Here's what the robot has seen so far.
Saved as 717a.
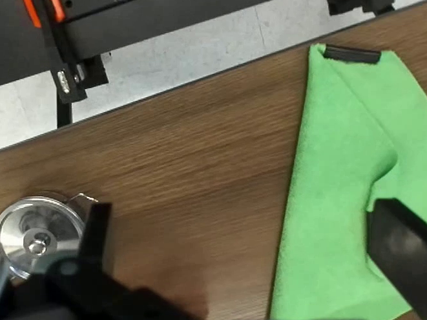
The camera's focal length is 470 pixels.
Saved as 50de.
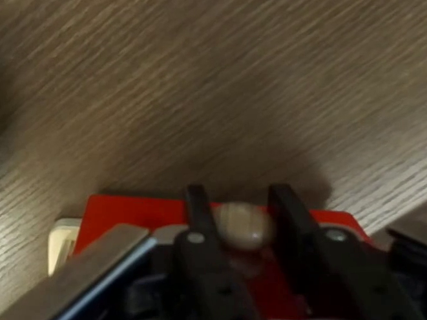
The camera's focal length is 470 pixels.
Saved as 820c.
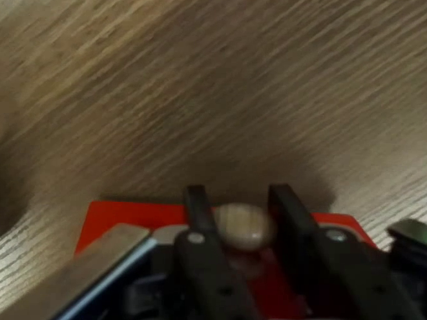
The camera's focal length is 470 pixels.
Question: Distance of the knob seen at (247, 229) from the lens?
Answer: Roughly 0.166 m.

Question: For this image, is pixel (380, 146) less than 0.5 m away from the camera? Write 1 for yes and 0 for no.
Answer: 1

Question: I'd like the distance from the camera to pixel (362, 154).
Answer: Roughly 0.213 m.

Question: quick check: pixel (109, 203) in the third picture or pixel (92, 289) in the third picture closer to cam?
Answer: Pixel (92, 289) in the third picture, I think.

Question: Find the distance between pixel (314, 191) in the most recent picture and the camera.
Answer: It's roughly 0.218 m from the lens.

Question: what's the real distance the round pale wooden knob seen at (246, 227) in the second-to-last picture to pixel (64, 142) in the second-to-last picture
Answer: 0.090 m

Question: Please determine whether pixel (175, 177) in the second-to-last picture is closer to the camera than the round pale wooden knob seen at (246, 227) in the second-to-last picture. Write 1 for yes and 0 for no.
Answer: 0

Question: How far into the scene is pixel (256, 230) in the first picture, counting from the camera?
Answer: About 0.499 m.

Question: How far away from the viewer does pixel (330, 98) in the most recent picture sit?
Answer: I'd estimate 0.202 m.

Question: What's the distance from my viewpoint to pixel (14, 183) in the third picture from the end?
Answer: About 0.481 m from the camera.

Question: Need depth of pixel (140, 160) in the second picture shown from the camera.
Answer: Approximately 0.208 m.

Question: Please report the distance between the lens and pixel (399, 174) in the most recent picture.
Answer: Depth: 0.217 m.

